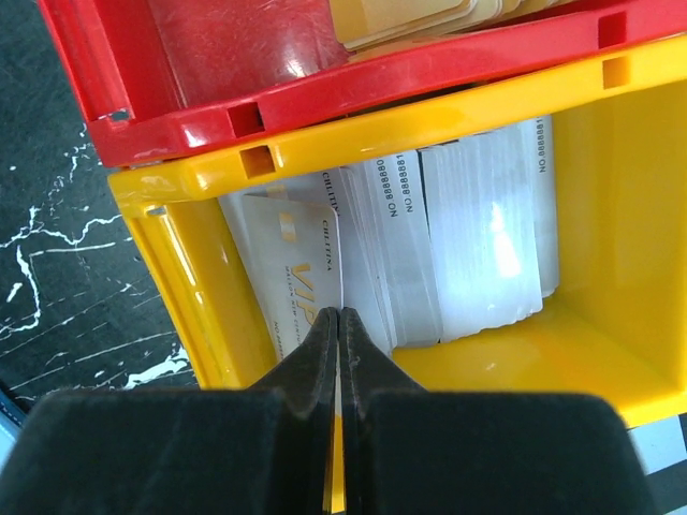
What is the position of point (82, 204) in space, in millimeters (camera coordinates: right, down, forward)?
(-109, -24, 174)

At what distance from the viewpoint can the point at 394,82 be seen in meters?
0.098

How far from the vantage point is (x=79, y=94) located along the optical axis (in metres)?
0.130

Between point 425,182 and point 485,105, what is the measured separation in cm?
6.5

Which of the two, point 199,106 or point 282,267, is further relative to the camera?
point 282,267

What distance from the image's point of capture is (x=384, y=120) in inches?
3.90

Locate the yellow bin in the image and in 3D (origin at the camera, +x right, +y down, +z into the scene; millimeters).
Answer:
(558, 365), at (85, 41, 166)

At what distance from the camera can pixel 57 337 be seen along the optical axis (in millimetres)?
192

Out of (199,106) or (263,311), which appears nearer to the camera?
(199,106)

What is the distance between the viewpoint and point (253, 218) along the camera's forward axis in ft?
0.555

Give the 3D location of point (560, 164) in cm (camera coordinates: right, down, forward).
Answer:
(9.2, -4.1, 17.7)

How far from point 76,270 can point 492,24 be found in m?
0.189

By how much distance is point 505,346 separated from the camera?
0.604 ft

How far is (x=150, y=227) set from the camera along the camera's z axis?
0.142 m

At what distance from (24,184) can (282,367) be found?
151 millimetres

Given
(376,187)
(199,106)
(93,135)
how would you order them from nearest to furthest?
1. (199,106)
2. (93,135)
3. (376,187)

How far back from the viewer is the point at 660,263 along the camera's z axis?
0.443 ft

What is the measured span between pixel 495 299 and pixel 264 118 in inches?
5.19
